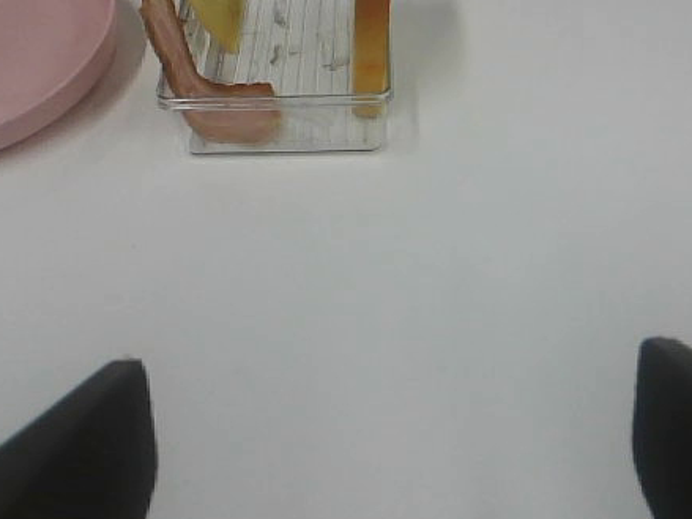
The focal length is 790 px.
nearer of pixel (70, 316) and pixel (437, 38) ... Pixel (70, 316)
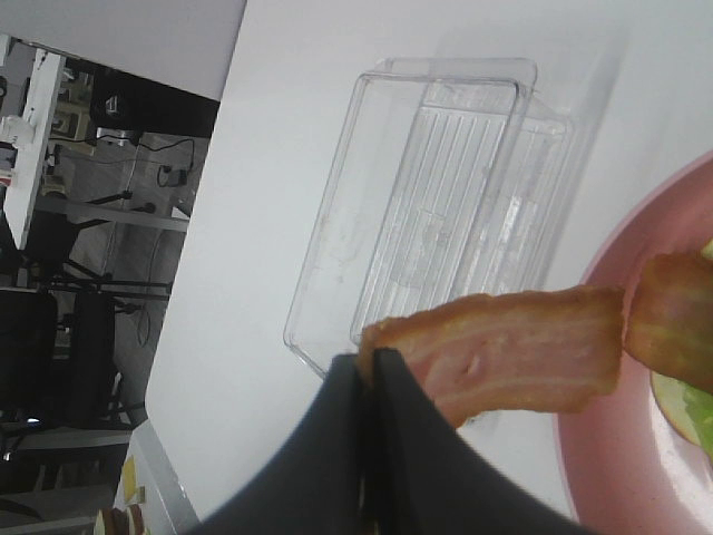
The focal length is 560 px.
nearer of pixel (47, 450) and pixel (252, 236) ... Pixel (252, 236)
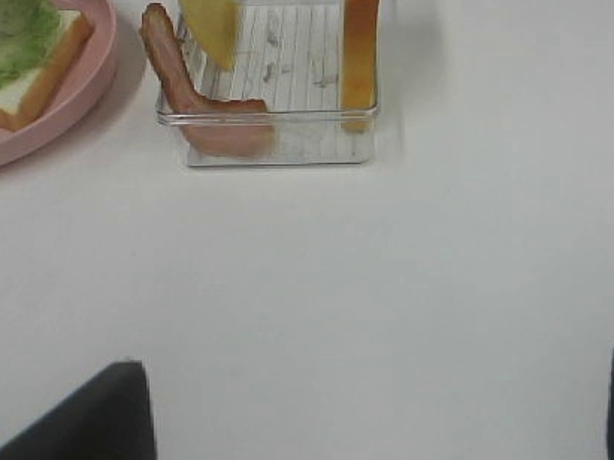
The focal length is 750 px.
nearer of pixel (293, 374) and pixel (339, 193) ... Pixel (293, 374)
